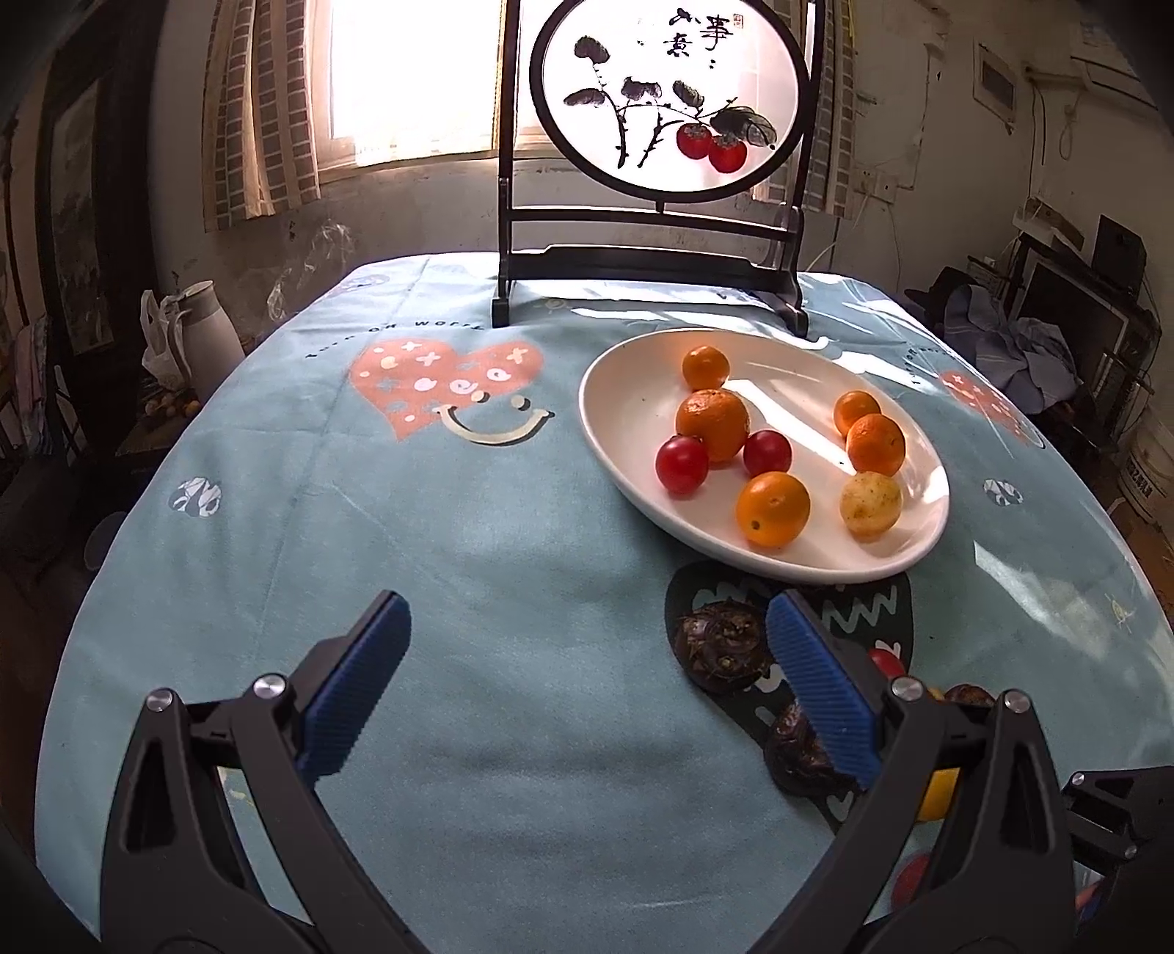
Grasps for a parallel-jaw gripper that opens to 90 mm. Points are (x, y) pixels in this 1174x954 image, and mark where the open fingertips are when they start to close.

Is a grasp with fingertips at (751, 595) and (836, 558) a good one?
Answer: No

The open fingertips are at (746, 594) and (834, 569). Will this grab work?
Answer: No

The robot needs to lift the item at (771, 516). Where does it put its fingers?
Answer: [[716, 500], [812, 553]]

